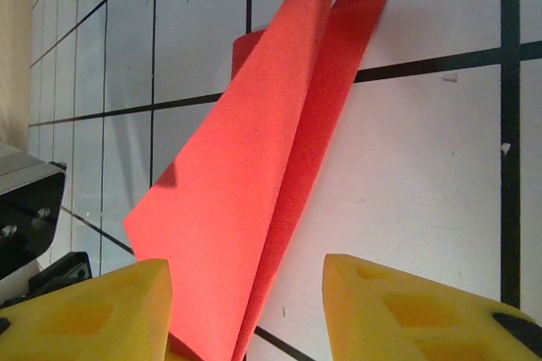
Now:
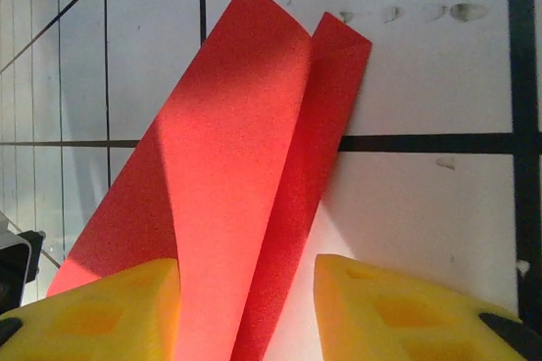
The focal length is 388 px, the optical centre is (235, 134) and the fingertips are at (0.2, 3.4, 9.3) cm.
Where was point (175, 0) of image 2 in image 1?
out of view
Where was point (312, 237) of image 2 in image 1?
[331, 155]
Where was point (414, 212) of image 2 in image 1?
[420, 121]
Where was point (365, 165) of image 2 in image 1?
[377, 90]
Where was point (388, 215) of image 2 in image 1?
[398, 127]
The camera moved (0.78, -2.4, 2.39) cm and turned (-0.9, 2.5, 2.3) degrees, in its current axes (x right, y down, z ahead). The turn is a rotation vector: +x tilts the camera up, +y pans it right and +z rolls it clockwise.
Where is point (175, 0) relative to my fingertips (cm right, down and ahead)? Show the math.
In image 1: out of view, so can't triangulate
Depth: about 16.1 cm
Right of the camera = (x - centre x) * depth / focal length = (175 - 235) * 16.1 / 388 = -2.5 cm
Down from the camera = (y - centre y) * depth / focal length = (0 - 134) * 16.1 / 388 = -5.6 cm
Offset = (right, down, depth) - fingertips = (-2.5, -5.6, 16.1) - (0.2, 3.4, 9.3) = (-2.7, -9.0, 6.8) cm
Is that point where the fingertips would close? no
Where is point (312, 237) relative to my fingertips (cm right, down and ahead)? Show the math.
In image 1: (331, 155)
Lens distortion: small
With the camera's turn undone = (331, 155) rotated by (0.9, -2.5, -2.3) degrees = (314, 145)
Parallax in y = 145 - 237 = -92 px
Pixels from centre = 145 - 134 = 11 px
Depth = (focal length * move down - pixels from centre * move ahead) / parallax = (388 * (-2.4) - 11 * 2.39) / (-92) = (-931.2 - 26.29) / (-92) = -957.49 / (-92) = 10.4 cm
Right of the camera = (x - centre x) * depth / focal length = (312 - 235) * 10.4 / 388 = 2.1 cm
Down from the camera = (y - centre y) * depth / focal length = (237 - 134) * 10.4 / 388 = 2.8 cm
Offset = (right, down, depth) - fingertips = (2.1, 2.8, 10.4) - (0.2, 3.4, 9.3) = (1.9, -0.6, 1.1) cm
Is that point where the fingertips would close? maybe
